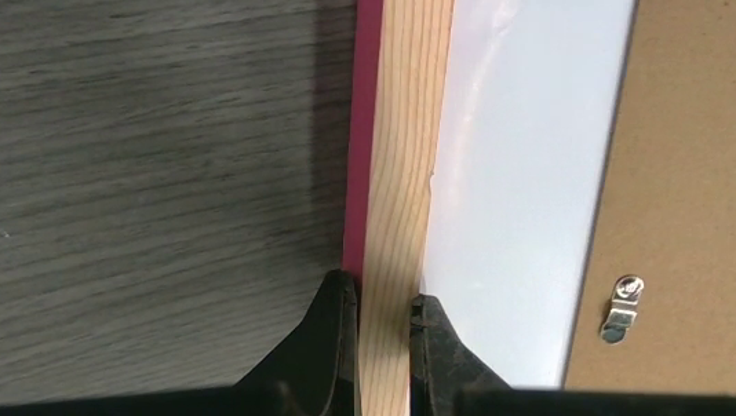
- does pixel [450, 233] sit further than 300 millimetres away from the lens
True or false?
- false
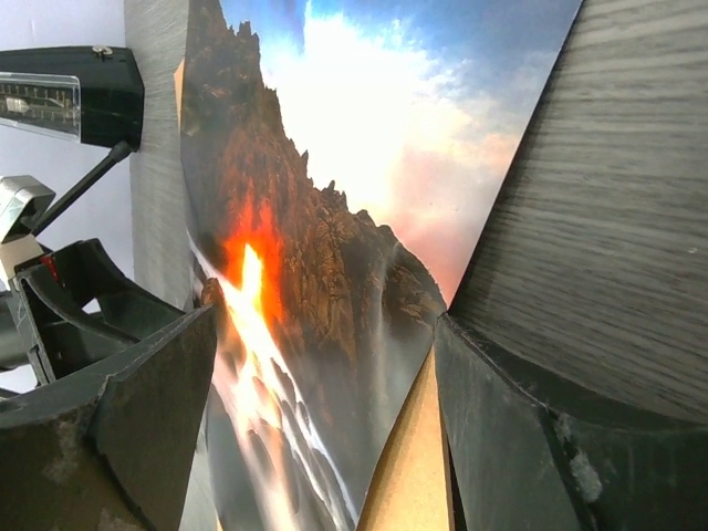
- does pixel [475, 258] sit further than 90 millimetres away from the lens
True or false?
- true
